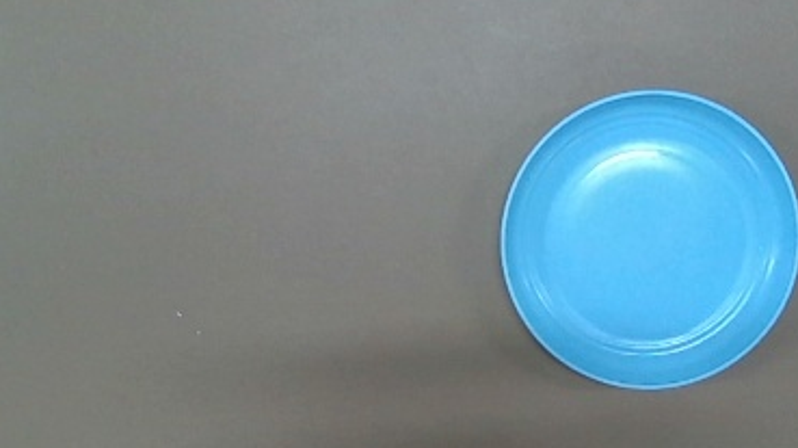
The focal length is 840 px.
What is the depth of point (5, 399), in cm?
59.3
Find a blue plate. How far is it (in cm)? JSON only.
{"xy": [652, 232], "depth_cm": 56.6}
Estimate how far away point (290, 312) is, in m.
0.583
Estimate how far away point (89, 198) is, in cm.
57.7
